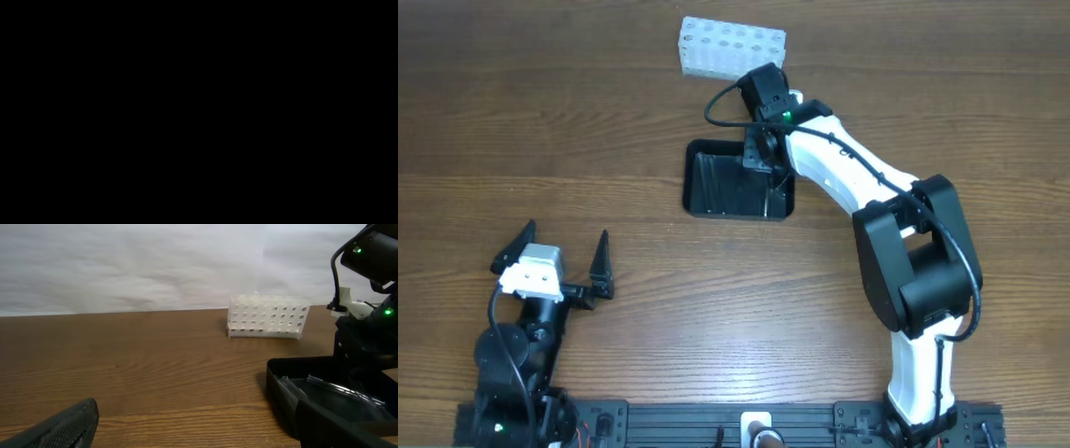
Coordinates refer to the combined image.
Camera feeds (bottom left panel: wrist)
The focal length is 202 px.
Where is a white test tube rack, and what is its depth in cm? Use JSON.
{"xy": [267, 317], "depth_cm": 48.1}
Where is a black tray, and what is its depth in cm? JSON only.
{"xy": [275, 384], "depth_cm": 30.6}
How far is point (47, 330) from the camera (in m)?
0.52
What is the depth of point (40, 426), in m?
0.07
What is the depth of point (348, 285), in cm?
67.0
